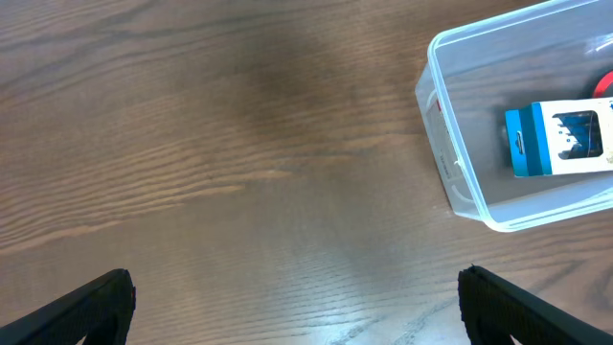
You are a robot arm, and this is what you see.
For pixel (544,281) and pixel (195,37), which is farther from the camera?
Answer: pixel (195,37)
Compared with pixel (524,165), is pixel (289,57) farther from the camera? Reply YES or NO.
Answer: YES
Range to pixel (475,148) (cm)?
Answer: about 36.4 cm
